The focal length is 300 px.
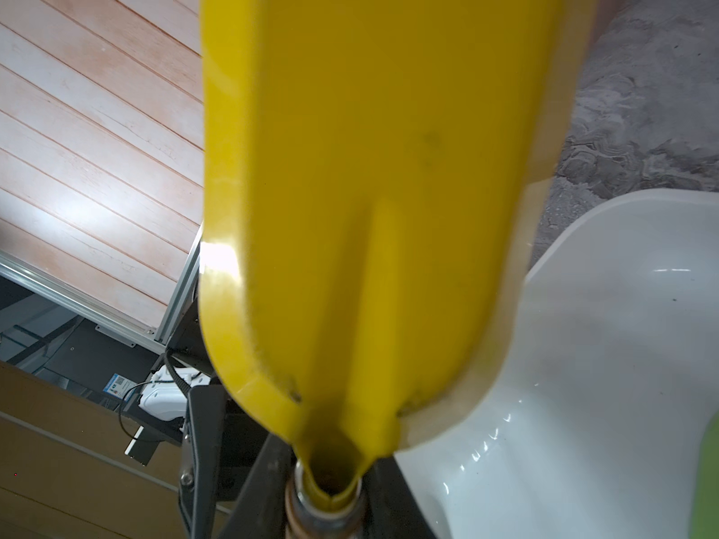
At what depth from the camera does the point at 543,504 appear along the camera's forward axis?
25.4 cm

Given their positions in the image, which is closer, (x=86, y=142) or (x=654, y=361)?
(x=654, y=361)

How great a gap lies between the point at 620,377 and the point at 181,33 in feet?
2.424

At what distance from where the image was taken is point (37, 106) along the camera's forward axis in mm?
511

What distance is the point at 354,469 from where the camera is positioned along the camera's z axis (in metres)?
0.069

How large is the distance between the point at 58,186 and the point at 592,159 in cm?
90.2

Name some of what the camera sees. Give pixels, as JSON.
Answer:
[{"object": "blade", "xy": [371, 210]}]

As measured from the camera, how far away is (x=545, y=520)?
0.248 metres

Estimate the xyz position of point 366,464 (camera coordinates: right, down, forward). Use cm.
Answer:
(0.1, 4.0, 6.8)

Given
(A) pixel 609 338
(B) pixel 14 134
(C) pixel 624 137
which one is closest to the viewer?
(A) pixel 609 338

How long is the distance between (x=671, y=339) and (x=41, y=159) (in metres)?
0.941

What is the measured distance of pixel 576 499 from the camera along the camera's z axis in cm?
23.8

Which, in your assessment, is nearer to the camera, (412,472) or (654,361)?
(654,361)

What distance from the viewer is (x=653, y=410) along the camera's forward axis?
0.226 meters

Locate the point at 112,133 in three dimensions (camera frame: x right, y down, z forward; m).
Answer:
(-0.483, -0.247, 0.536)

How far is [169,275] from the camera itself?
0.623 meters

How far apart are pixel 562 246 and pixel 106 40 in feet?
2.479

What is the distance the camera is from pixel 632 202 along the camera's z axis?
232 millimetres
